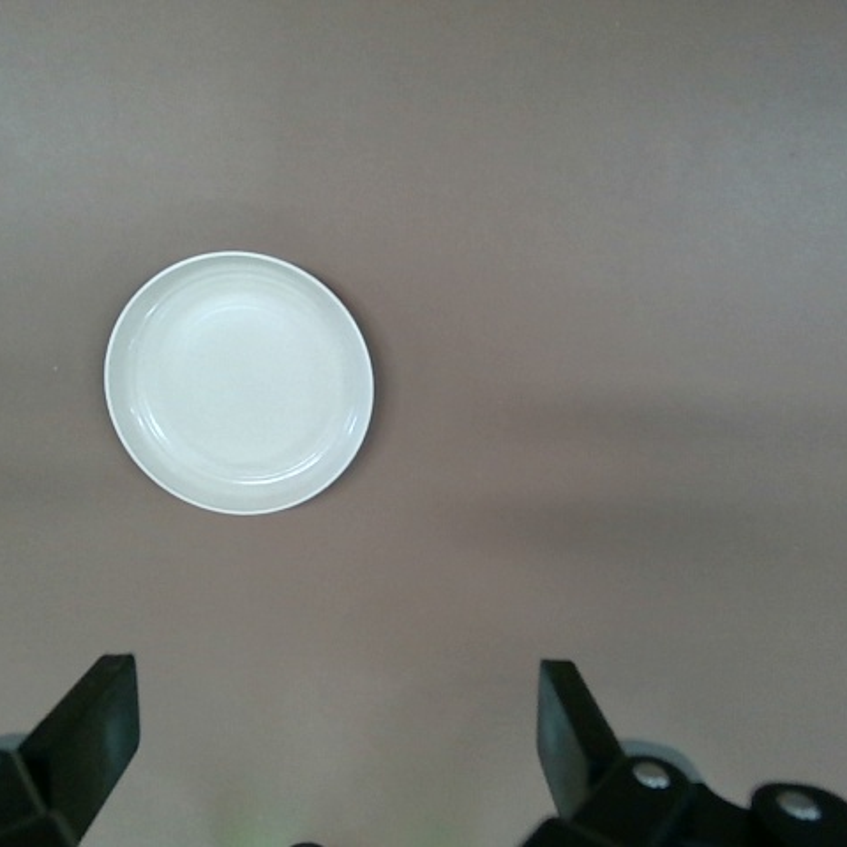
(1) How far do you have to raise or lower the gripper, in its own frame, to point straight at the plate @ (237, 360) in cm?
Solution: 6.8 centimetres up.
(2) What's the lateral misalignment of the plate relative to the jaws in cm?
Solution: 10.2 centimetres to the left.
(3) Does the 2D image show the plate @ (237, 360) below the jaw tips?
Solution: No.
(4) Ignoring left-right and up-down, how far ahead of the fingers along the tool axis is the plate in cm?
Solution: 37.0 centimetres.
